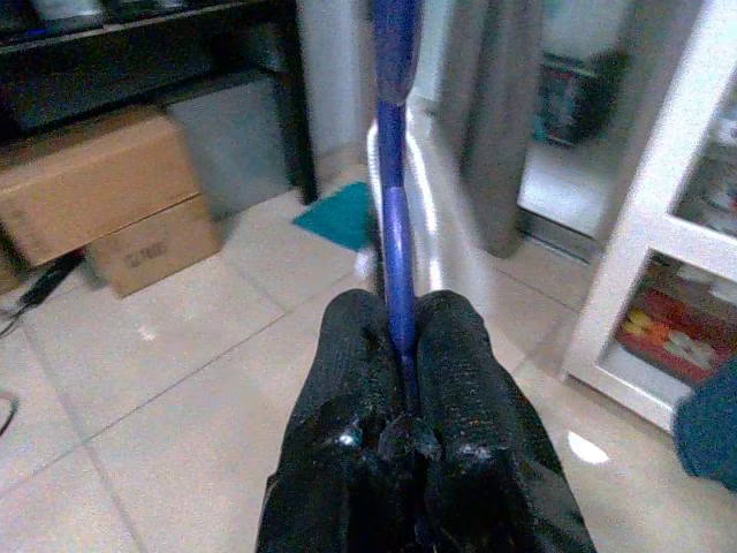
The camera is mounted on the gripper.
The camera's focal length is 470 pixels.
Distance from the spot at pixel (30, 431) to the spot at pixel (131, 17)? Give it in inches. about 36.1 in
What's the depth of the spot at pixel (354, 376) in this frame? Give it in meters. about 0.069 m
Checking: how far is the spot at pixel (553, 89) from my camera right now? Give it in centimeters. about 110.0 cm
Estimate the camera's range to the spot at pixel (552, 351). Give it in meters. about 1.054 m
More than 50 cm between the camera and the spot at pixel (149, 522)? yes
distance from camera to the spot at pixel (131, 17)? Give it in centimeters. about 101.8 cm
